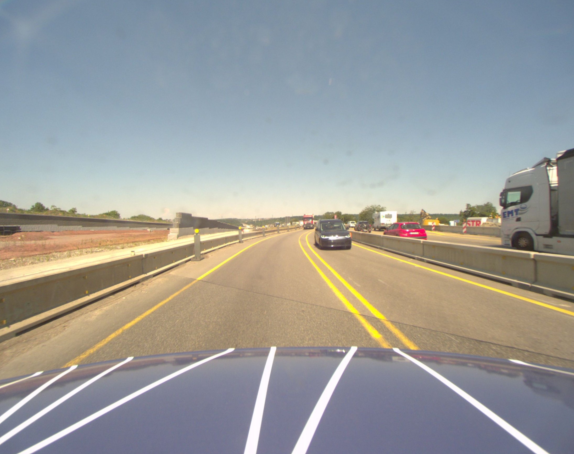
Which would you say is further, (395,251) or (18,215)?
(18,215)

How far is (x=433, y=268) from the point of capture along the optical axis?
8.60 meters

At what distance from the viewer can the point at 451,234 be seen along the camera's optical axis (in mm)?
27355

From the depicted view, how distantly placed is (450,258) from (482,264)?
3.95 ft

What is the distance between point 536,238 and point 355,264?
25.3 feet

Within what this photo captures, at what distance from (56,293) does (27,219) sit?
7866 centimetres

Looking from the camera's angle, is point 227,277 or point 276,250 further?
point 276,250

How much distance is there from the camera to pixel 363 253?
13.3 metres

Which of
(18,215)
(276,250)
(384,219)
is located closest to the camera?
(276,250)

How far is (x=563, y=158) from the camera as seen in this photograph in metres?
9.50

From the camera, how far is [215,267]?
968 cm

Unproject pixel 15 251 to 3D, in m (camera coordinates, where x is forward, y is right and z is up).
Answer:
(21.91, -26.75, -2.35)

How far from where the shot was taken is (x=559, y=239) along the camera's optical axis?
31.7 ft

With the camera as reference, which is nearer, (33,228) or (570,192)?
(570,192)

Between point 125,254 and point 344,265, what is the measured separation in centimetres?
1525

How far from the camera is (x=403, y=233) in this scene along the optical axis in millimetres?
15322

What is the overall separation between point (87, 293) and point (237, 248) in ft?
41.0

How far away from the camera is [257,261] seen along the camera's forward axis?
11064mm

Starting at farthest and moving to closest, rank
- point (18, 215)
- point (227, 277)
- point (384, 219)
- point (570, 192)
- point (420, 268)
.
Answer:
point (18, 215) → point (384, 219) → point (570, 192) → point (420, 268) → point (227, 277)

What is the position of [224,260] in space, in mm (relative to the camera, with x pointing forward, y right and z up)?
(11799, -3172, -1645)

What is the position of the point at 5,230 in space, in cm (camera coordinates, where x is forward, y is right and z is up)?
(4485, -5695, -75)

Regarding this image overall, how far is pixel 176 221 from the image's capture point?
43536mm

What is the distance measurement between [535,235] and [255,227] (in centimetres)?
2586
